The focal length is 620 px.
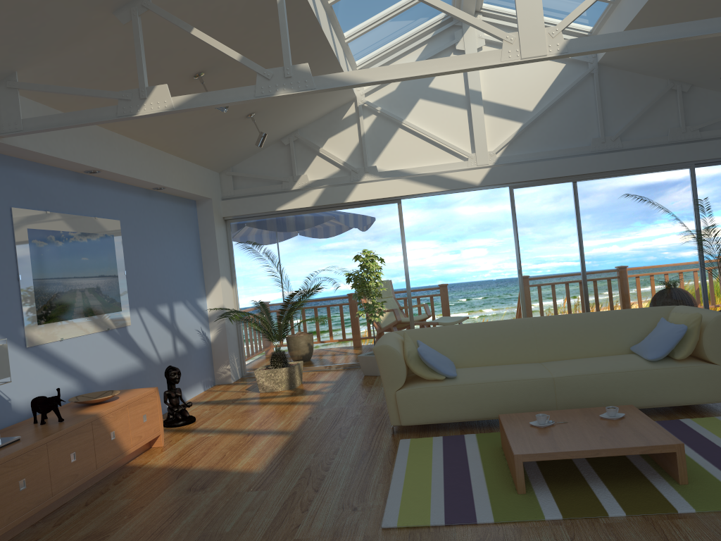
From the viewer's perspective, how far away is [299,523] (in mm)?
3038

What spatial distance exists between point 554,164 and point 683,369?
3.58m

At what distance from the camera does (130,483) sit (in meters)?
3.96

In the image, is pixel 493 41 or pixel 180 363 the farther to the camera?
pixel 493 41

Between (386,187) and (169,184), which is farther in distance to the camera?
(386,187)

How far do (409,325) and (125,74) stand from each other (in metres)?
4.36

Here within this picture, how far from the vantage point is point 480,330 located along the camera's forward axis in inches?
198

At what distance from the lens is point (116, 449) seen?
13.6ft

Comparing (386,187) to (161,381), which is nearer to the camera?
(161,381)

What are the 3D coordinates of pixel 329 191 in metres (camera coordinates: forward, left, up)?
(7.51, 0.37, 0.94)

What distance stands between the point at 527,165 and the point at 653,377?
3.62 m

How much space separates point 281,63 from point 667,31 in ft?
10.8

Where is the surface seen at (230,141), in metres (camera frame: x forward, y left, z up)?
(6.85, 1.43, 1.41)

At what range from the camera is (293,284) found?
7.72 metres

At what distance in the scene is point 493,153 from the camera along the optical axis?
288 inches

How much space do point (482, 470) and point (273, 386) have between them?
3.48 meters

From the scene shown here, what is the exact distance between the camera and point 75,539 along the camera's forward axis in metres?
3.14

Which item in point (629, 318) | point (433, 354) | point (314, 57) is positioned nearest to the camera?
point (433, 354)

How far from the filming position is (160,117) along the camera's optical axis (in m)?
5.40

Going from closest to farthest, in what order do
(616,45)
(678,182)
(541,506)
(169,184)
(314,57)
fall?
(541,506) → (616,45) → (314,57) → (169,184) → (678,182)

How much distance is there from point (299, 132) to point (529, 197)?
286 cm

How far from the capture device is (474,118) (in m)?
7.32

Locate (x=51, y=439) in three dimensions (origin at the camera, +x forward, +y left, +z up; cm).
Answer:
(348, 172, -94)
